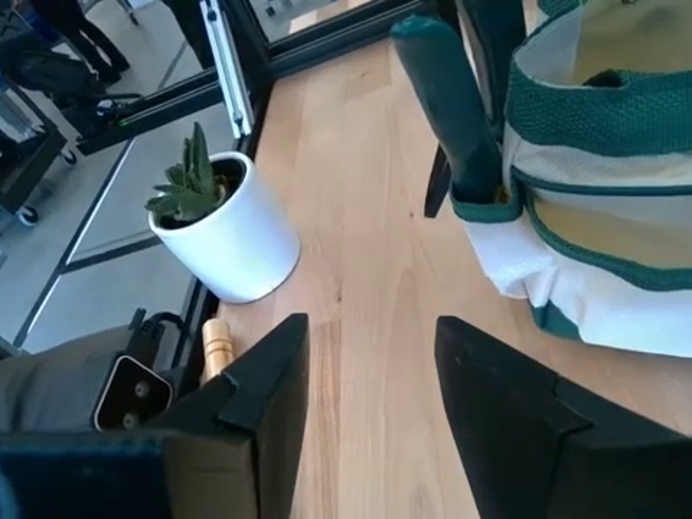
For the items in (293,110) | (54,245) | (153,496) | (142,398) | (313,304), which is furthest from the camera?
(54,245)

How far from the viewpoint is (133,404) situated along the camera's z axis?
0.240 meters

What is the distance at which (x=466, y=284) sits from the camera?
259 mm

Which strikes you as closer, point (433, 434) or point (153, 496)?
point (153, 496)

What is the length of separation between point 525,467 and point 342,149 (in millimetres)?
351

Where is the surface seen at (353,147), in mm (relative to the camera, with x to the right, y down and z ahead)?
(6, -94, 392)

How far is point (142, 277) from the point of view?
1.830 metres

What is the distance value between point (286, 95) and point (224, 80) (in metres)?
0.068

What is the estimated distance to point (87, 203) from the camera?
8.213 ft

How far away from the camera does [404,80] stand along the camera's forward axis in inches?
17.11

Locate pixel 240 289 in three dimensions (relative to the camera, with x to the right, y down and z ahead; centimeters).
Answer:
(-6.9, 1.9, 30.4)

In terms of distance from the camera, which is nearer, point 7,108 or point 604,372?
point 604,372

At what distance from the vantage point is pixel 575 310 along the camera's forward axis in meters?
0.189

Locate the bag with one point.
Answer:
[655, 247]

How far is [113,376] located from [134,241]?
199.1cm

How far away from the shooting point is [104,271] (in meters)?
1.968

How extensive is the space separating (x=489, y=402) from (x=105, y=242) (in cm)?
235.9

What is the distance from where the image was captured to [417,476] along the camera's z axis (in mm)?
203
